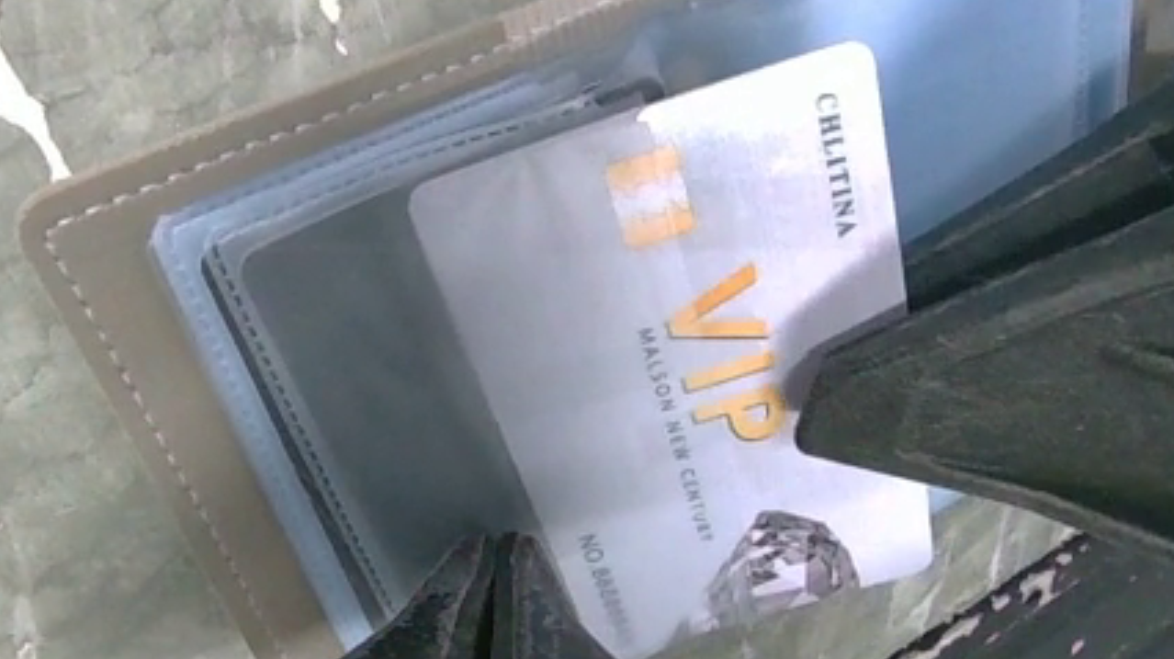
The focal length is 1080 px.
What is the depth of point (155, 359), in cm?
13.0
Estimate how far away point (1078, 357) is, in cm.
11.9
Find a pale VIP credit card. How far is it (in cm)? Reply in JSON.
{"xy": [637, 268], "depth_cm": 13.2}
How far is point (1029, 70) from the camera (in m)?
0.15
